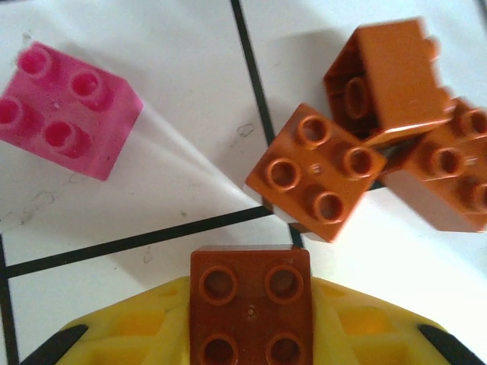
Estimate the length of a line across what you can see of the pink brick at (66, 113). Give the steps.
Real span ≈ 3.1 cm
Endpoints: (46, 159), (88, 63)
Apparent span = √((88 − 46)² + (159 − 63)²) = 105 px
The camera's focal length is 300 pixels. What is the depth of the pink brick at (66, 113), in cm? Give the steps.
Distance = focal length × real span / apparent span = 300 × 3.1 / 105 = 8.9 cm
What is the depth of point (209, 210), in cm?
10.6
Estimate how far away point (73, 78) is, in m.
0.09
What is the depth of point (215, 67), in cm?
11.3
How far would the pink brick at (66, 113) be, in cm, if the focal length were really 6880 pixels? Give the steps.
Distance = focal length × real span / apparent span = 6880 × 3.1 / 105 = 203.1 cm
